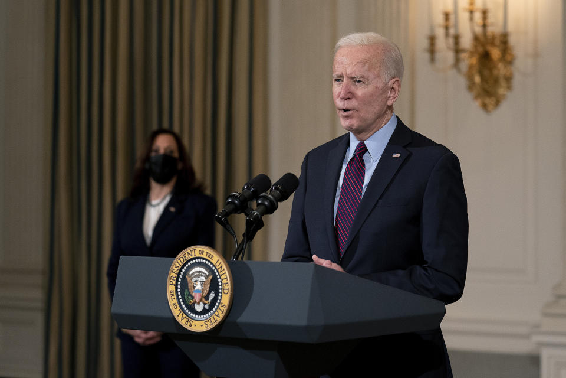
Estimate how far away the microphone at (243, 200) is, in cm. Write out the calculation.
Edges: (215, 221), (270, 179)
Physical size across the view ≈ 15.7 cm
Size in the image = √((270 − 215)² + (221 − 179)²) = 69 px
Focal length ≈ 2710 px
Distance = focal length × physical size ÷ size in the image = 2710 × 15.7 ÷ 69 = 616.6 cm
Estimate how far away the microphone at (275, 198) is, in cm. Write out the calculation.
Edges: (250, 219), (295, 175)
Physical size across the view ≈ 14.6 cm
Size in the image = √((295 − 250)² + (219 − 175)²) = 63 px
Distance = focal length × physical size ÷ size in the image = 2710 × 14.6 ÷ 63 = 628.0 cm
